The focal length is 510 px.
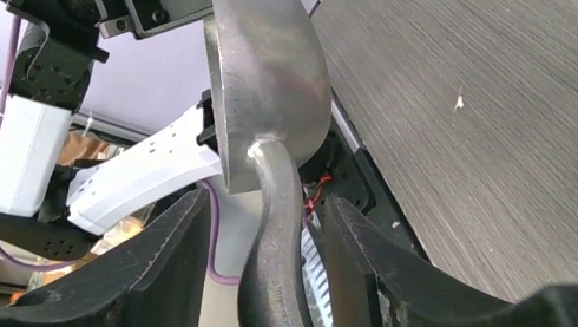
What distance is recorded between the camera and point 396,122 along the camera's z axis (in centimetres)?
49.5

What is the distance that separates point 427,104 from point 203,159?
0.216 m

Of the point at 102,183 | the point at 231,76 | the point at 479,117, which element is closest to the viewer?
the point at 231,76

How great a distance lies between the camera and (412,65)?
50.1cm

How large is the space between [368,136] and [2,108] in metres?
0.343

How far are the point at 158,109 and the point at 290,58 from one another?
71.6 centimetres

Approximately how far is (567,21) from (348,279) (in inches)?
13.80

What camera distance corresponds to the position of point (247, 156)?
0.507ft

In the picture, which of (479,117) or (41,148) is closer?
(479,117)

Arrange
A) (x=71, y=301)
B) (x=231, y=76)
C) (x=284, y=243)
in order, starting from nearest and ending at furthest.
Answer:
(x=71, y=301)
(x=284, y=243)
(x=231, y=76)

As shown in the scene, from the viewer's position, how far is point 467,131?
418mm

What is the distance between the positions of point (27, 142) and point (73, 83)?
3.52 inches

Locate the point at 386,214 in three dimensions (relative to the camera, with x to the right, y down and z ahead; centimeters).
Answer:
(8.8, 4.6, 47.0)

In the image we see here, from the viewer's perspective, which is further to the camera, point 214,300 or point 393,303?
point 214,300

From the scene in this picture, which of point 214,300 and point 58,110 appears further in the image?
point 214,300

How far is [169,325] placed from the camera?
0.095 metres

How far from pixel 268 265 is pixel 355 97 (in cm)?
46.3

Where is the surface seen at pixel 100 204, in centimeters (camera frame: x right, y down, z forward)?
(-20.1, 4.4, 53.7)

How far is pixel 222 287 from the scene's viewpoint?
693 millimetres

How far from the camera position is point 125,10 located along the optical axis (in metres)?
0.293

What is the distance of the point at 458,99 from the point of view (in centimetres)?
43.6

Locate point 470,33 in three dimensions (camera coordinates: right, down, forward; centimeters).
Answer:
(15.8, -11.3, 44.5)

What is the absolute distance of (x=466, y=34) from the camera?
448 mm
